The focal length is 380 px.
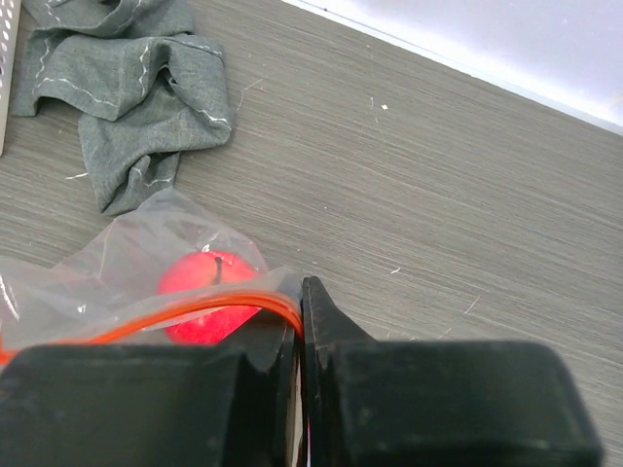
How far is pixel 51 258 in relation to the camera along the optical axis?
35.4 centimetres

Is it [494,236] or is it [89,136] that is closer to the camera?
[89,136]

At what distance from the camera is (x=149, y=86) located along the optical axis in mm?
386

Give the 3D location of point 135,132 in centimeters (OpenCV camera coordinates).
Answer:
(-17.4, -10.7, 38.8)

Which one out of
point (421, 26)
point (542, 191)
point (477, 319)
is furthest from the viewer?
point (421, 26)

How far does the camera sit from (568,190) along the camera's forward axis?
0.485 metres

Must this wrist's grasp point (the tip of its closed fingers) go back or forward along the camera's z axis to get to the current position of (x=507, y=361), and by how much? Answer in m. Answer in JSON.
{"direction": "back", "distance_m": 0.116}

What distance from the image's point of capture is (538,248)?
0.449 meters

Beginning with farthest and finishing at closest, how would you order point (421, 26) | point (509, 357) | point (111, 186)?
point (421, 26)
point (111, 186)
point (509, 357)

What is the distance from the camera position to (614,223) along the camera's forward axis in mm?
480

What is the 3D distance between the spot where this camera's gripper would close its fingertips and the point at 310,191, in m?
0.281

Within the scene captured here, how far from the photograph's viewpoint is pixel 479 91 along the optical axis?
512 millimetres

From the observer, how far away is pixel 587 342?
1.378ft

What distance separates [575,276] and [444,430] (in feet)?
1.694

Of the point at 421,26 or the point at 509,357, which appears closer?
the point at 509,357

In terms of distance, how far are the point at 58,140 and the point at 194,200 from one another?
0.154 m

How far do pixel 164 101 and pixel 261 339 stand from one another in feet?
1.271

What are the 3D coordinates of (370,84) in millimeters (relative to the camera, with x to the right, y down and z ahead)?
(81, -196, 484)

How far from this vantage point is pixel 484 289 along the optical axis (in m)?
0.420

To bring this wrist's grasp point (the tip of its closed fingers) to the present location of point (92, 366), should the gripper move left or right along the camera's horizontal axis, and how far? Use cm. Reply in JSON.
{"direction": "left", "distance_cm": 1.7}

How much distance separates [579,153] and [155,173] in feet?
1.762

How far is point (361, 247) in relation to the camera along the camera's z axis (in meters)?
0.411

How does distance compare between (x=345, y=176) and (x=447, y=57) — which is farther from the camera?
(x=447, y=57)

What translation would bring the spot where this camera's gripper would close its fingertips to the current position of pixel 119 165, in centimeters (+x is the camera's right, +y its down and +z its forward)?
(-16.8, -8.3, 19.7)

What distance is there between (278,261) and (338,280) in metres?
0.064

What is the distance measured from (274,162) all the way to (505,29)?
1.141 feet

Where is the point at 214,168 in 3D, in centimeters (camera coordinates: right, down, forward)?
(-9.8, -7.4, 41.1)
